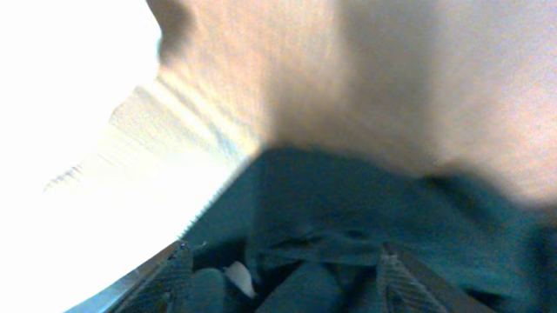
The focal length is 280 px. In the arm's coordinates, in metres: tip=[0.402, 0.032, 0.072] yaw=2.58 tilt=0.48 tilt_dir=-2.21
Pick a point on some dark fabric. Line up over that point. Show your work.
Dark fabric: at (302, 220)
Where the gripper would land: (273, 211)
Error right in the picture ≈ 0.020 m
Error up in the picture ≈ -0.007 m
Picture right, in the arm's axes = (cos(yaw), sin(yaw)) = (cos(2.58), sin(2.58)) = (-0.846, 0.533)
Picture up, in the arm's axes = (-sin(yaw), cos(yaw)) = (-0.533, -0.846)
Move = error right × picture right + error up × picture up = 0.020 × (-0.846, 0.533) + (-0.007) × (-0.533, -0.846) = (-0.013, 0.017) m
Goal = tip + move = (0.402, 0.032) + (-0.013, 0.017) = (0.389, 0.049) m
Length of the move = √((-0.013)² + 0.017²) = 0.021 m
Lined up already (within 0.02 m)? 0.021 ≥ 0.02, so no
